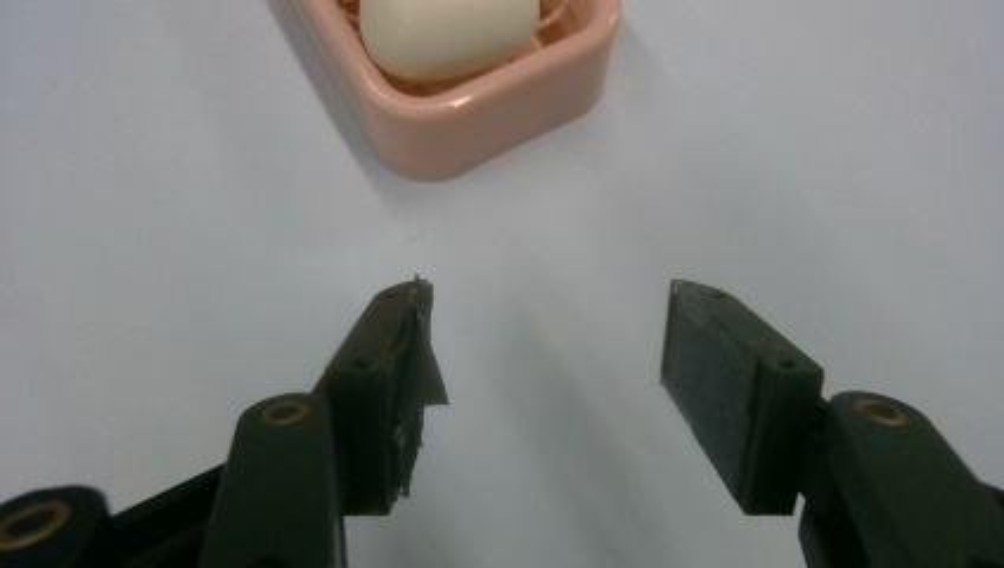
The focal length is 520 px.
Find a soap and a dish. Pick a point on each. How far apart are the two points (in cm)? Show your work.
Soap: pixel (443, 36), depth: about 13.8 cm
Dish: pixel (498, 100), depth: about 14.9 cm
Gap across the image: about 2.0 cm
Depth gap = 14.9 - 13.8 = 1.1 cm
Distance = sqrt(gap across the image^2 + depth gap^2) = sqrt(2.0^2 + 1.1^2) = 2.3 cm
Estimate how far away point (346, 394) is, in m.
0.069
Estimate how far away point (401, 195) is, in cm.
16.7
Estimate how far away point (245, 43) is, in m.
0.182
